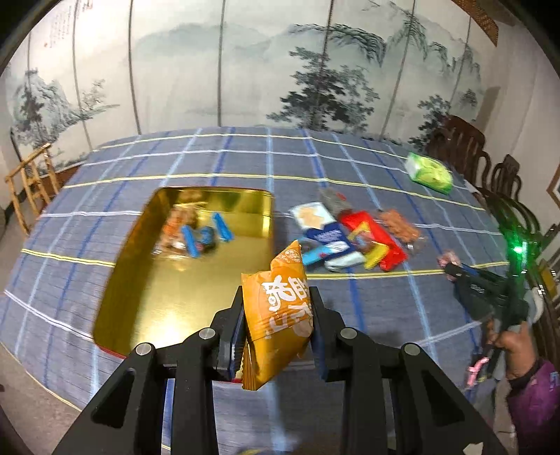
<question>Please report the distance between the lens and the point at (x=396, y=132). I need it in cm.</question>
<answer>124.0 cm.</answer>
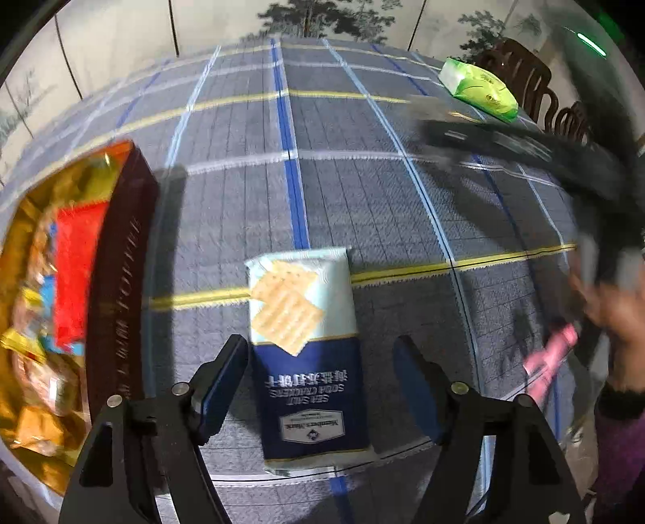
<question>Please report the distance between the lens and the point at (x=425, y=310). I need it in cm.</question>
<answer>15.0 cm.</answer>
